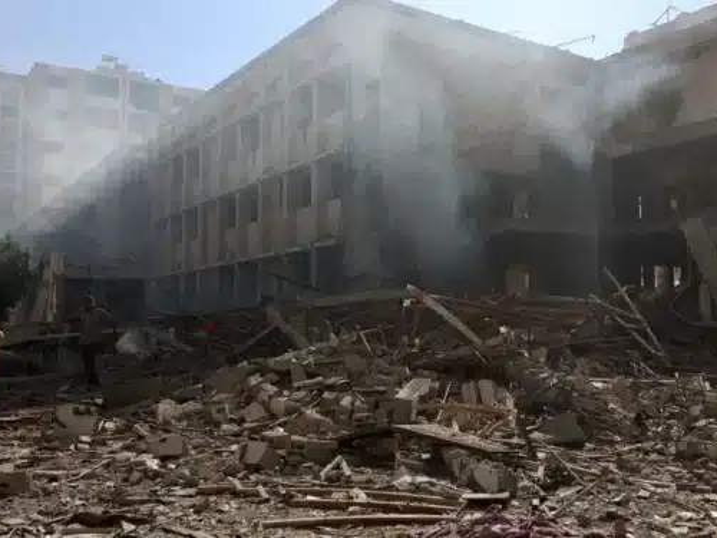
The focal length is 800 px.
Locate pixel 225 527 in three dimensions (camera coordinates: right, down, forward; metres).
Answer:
(-0.91, 1.78, 5.57)

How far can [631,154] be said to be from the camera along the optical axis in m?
21.1

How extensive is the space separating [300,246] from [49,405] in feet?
35.7

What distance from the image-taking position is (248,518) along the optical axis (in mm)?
5790

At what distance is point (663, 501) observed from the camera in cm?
616

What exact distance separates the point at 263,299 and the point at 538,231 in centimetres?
714

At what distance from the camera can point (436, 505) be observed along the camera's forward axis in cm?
591

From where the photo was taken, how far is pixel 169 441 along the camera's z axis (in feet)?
26.8

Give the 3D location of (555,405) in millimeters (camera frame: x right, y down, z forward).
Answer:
(2332, 1612, 9314)

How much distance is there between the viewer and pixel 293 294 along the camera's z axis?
2254cm

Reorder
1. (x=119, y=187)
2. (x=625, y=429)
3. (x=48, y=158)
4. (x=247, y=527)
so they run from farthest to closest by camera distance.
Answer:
(x=48, y=158), (x=119, y=187), (x=625, y=429), (x=247, y=527)

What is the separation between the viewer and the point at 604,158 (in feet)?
71.4

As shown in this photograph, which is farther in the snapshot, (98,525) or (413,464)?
(413,464)

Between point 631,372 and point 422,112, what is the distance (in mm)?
9820

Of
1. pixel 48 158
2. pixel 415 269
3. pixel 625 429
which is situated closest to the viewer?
pixel 625 429

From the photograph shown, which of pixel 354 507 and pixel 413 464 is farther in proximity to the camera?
pixel 413 464

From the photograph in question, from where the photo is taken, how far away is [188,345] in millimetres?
18683

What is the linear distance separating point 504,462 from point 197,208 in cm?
2590

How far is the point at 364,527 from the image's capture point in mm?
5536

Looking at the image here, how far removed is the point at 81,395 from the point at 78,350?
12.2ft

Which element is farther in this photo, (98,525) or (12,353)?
(12,353)

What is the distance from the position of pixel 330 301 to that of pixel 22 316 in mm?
19359

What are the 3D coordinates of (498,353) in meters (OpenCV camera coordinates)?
(1.92, 1.16, 10.88)
